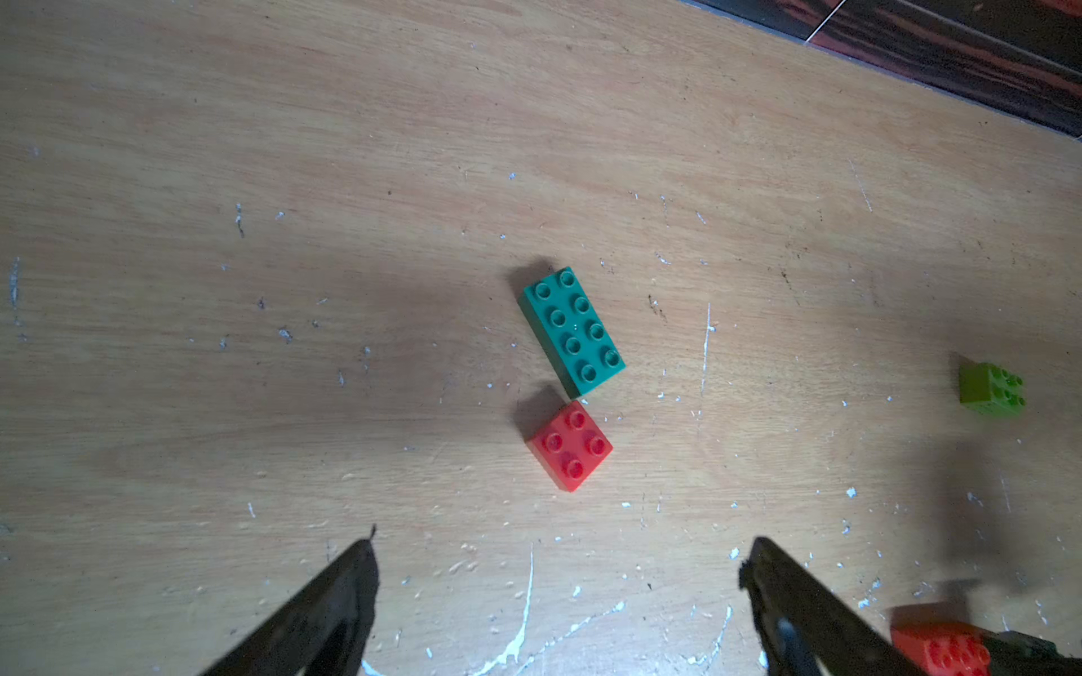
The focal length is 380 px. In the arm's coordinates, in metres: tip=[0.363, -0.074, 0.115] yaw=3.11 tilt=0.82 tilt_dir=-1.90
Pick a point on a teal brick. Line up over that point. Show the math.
Teal brick: at (558, 308)
Going straight down, the gripper lands at: (487, 511)
Gap right in the image ≈ 0.032 m
Gap up in the image ≈ 0.101 m
Image right, in the arm's axes = (cos(yaw), sin(yaw)) = (cos(3.11), sin(3.11)) = (-1.000, 0.032)
Image up, in the arm's axes = (-sin(yaw), cos(yaw)) = (-0.032, -1.000)
Move = gap right × image right + gap up × image up = 0.032 × (-1.000, 0.032) + 0.101 × (-0.032, -1.000) = (-0.035, -0.100) m
New position = tip + move = (0.363, -0.074) + (-0.035, -0.100) = (0.328, -0.174) m
Distance to move = √((-0.035)² + (-0.100)²) = 0.106 m
Already lined up (within 0.02 m)? 0.106 ≥ 0.02, so no
